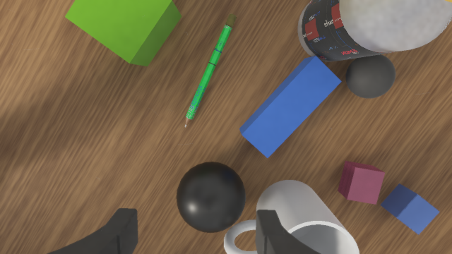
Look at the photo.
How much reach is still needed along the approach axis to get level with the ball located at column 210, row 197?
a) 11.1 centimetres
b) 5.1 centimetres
a
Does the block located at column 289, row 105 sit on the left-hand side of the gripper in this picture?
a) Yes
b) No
b
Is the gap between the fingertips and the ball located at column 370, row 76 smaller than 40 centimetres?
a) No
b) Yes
b
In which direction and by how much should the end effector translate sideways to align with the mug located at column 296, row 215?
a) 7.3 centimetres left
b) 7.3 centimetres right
b
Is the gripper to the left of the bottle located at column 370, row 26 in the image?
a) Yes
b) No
a
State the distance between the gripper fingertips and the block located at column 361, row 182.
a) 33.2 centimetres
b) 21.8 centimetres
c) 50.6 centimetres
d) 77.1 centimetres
b
